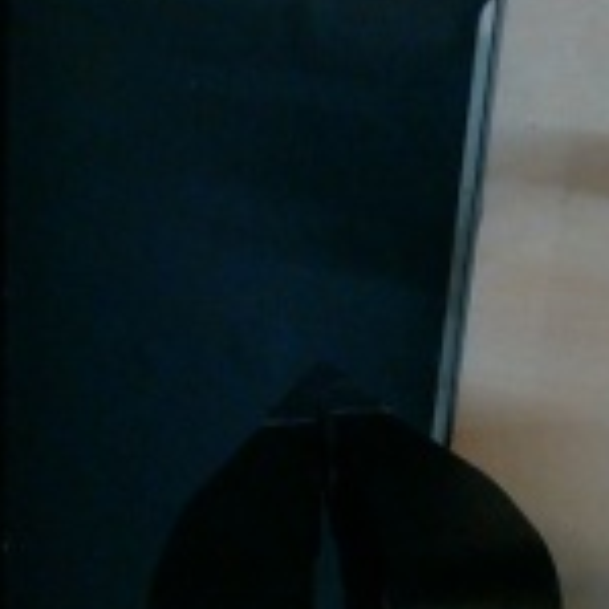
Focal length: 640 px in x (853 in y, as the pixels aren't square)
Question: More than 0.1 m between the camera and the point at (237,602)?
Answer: No

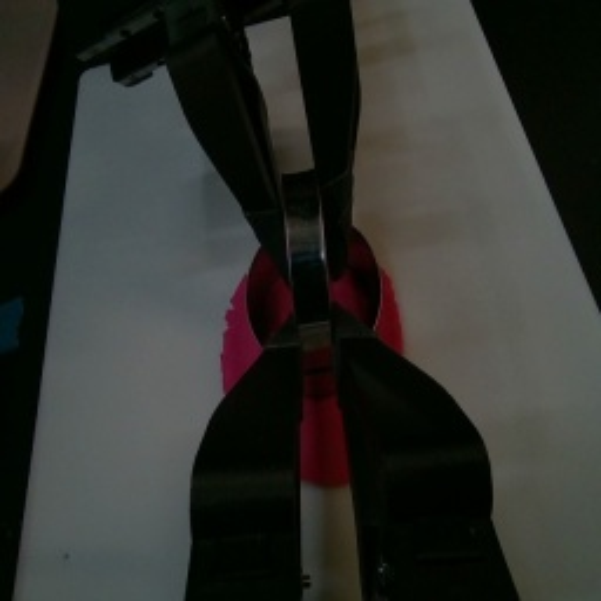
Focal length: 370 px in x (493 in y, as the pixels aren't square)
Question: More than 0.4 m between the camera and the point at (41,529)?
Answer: No

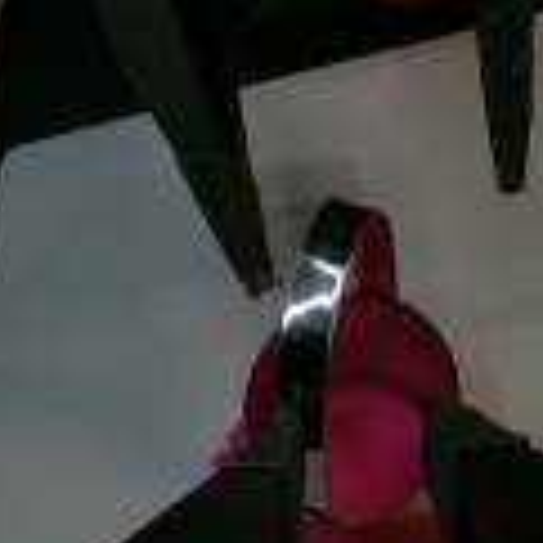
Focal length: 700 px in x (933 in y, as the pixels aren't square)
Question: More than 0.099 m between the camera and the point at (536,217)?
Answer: Yes

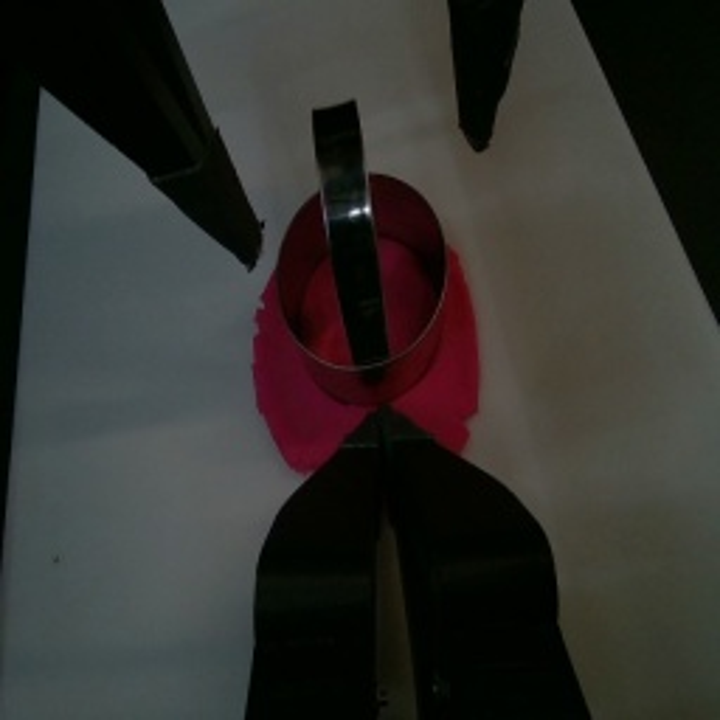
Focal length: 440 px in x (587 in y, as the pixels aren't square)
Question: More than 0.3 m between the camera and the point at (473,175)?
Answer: No

